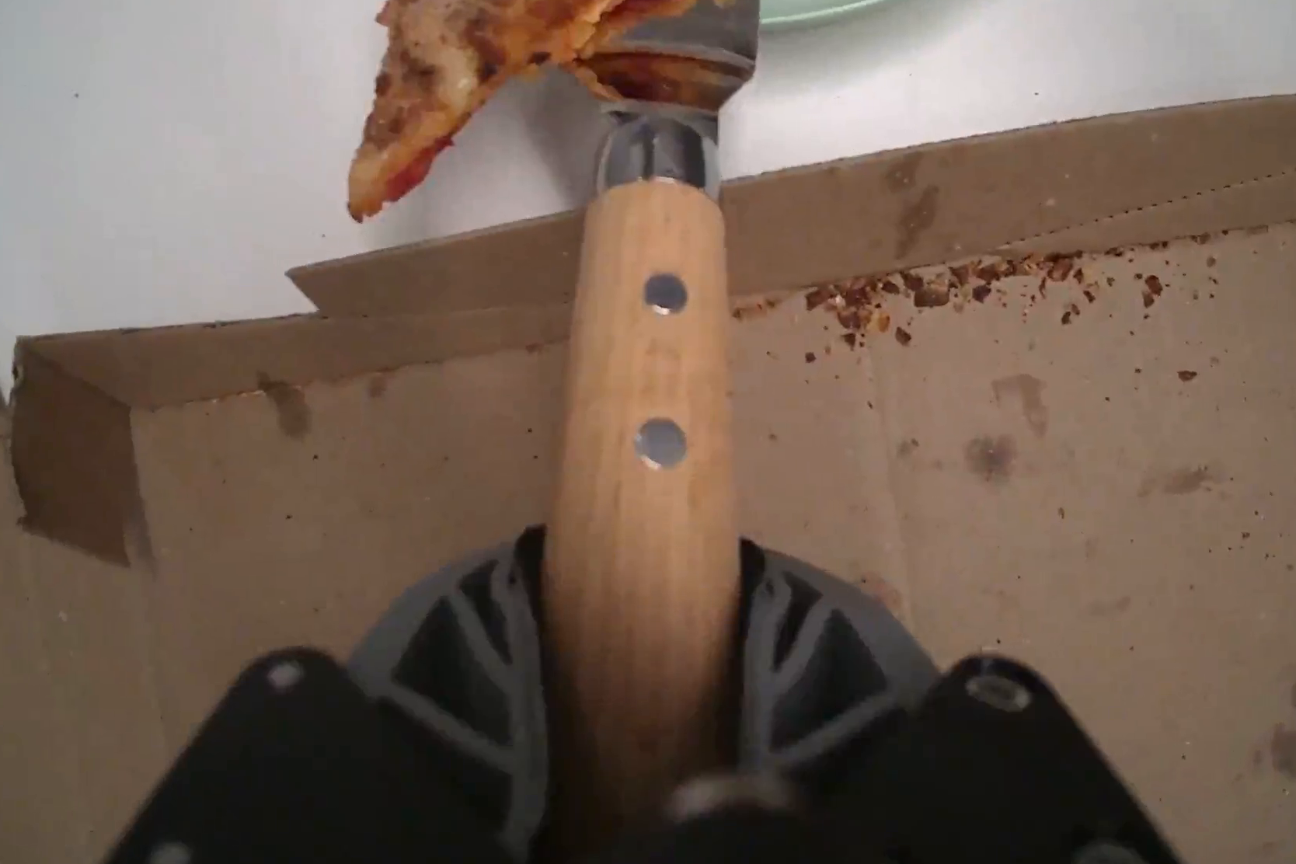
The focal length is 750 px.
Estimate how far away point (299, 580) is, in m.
0.19
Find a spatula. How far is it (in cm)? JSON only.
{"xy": [639, 535], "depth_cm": 10.2}
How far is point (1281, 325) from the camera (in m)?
0.16
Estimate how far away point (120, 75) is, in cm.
21.4
